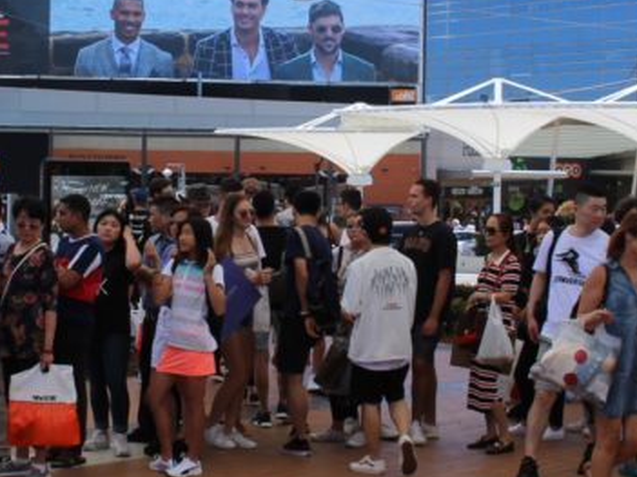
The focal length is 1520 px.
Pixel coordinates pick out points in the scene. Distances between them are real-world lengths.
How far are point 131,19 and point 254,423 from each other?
216 ft

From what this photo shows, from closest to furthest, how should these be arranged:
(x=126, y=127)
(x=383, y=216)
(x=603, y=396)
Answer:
(x=603, y=396)
(x=383, y=216)
(x=126, y=127)

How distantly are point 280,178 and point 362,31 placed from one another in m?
17.7

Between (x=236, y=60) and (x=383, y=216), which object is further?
(x=236, y=60)

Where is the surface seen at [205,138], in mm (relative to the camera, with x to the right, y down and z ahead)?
(-4566, -4046, 61572)

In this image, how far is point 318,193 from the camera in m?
10.1

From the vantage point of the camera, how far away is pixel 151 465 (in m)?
9.25

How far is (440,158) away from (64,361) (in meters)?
57.1

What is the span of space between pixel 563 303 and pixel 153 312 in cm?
272

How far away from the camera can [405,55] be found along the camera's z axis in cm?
7772

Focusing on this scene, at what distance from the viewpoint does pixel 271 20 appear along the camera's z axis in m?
75.9

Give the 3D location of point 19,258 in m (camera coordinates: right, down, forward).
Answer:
(-1.67, 0.11, 8.38)

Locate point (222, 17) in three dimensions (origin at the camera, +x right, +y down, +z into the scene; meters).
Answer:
(-4.81, -11.05, 75.92)

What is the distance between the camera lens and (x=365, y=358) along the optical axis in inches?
351

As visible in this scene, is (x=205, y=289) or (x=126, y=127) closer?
(x=205, y=289)

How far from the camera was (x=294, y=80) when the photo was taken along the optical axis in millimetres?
76259

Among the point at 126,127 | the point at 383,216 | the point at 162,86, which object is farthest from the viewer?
the point at 162,86

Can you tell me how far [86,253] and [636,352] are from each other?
316 centimetres

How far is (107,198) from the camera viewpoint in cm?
1986

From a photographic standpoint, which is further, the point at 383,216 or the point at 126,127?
the point at 126,127

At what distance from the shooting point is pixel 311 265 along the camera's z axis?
9768 millimetres

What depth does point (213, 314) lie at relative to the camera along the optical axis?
30.0ft

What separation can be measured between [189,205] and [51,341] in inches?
79.5
